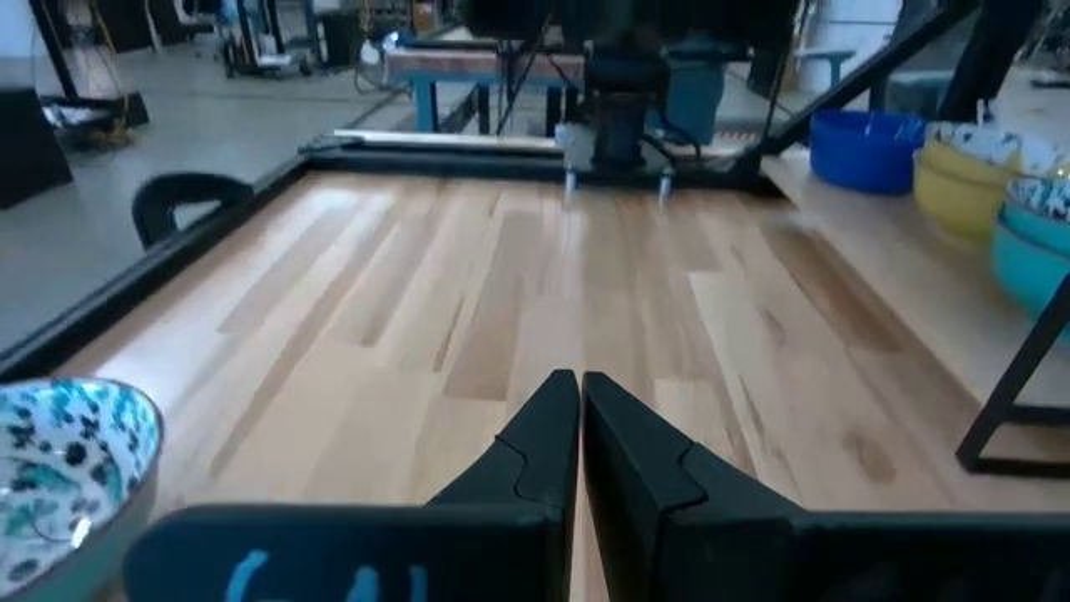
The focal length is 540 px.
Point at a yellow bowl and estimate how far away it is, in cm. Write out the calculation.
Position in the image: (960, 201)
Edges: (943, 226), (961, 178)
Size in pixels = sqrt((961 - 943)^2 + (226 - 178)^2) = 51 px
Actual size ≈ 3.7 cm
Distance = focal length * actual size / size in pixels = 540 * 3.7 / 51 = 39.2 cm
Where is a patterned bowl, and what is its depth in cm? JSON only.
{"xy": [84, 423], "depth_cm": 23.4}
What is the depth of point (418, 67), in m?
1.585
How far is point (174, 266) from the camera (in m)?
0.423
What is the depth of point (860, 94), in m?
0.555
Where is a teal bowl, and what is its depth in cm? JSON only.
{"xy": [1030, 266], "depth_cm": 27.9}
